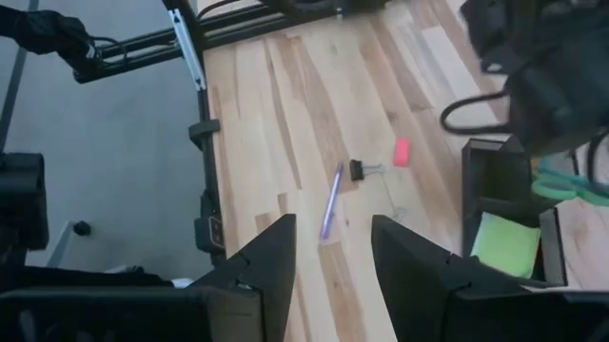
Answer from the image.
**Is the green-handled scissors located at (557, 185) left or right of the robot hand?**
Right.

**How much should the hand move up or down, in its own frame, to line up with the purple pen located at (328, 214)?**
Down by 18 cm.

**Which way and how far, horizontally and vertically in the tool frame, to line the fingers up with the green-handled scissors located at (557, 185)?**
Right by 26 cm, then down by 7 cm.

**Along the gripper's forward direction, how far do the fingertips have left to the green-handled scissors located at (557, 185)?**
21 cm.

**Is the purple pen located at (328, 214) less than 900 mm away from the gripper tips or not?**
Yes.

